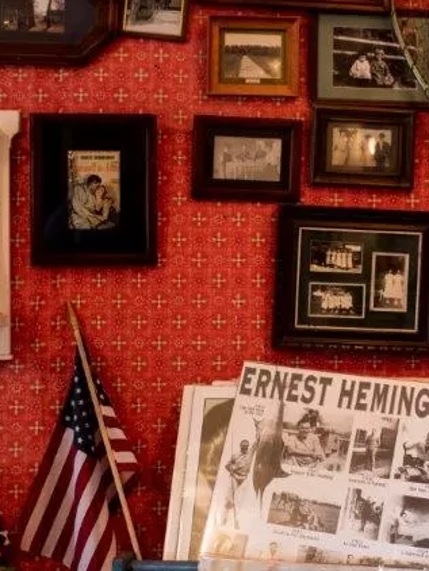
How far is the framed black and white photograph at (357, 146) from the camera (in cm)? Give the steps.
Endpoints: (312, 146), (413, 146)
Real size: about 28.9 cm
Size in pixels = 413 - 312 = 101 px
Focal length: about 790 px
Depth = focal length * real size / size in pixels = 790 * 28.9 / 101 = 226.0 cm
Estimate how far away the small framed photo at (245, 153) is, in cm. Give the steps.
Endpoints: (192, 161), (300, 161)
Real size: about 30.8 cm
Size in pixels = 300 - 192 = 108 px
Depth = focal length * real size / size in pixels = 790 * 30.8 / 108 = 225.3 cm
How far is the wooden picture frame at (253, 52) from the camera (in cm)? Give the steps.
Endpoints: (208, 57), (299, 57)
Real size: about 26.1 cm
Size in pixels = 299 - 208 = 91 px
Depth = focal length * real size / size in pixels = 790 * 26.1 / 91 = 226.6 cm
